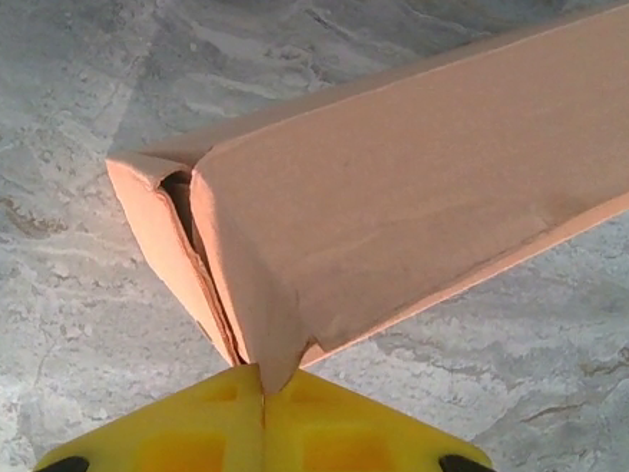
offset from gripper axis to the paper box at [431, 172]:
right 0.03 m, up 0.03 m
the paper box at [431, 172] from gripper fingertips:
0.05 m
